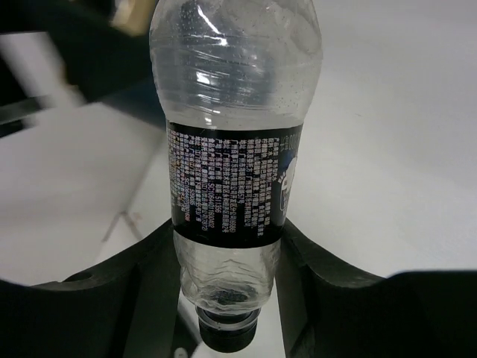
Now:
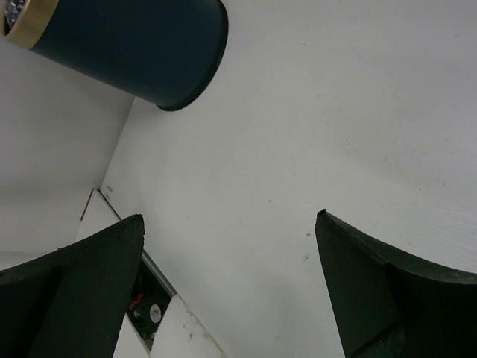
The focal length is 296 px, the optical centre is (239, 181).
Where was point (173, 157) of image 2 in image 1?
hidden
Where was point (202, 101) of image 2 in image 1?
hidden
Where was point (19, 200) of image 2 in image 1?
[47, 223]
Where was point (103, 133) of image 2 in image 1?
[133, 159]
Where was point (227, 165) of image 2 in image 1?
hidden
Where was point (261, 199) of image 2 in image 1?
hidden
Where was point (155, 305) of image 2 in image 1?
[181, 348]
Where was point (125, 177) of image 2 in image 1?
[153, 207]
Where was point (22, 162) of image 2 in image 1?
[54, 187]
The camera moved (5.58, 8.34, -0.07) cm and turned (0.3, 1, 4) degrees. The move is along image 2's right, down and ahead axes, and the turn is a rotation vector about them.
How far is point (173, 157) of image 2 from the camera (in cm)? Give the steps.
In image 1: hidden, so can't triangulate
Depth ≈ 54.4 cm
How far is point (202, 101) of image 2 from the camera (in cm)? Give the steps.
In image 1: hidden, so can't triangulate
Depth ≈ 51.6 cm
